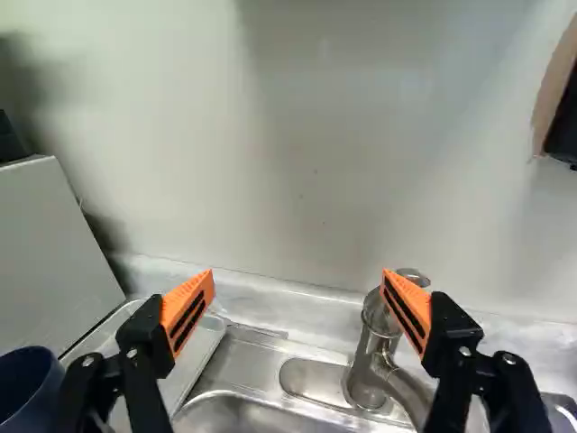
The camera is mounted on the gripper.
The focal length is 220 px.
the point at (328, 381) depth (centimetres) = 32.6
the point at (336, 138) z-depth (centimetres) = 26.7
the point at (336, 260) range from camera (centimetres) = 35.0
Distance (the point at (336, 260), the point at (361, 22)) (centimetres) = 29.6
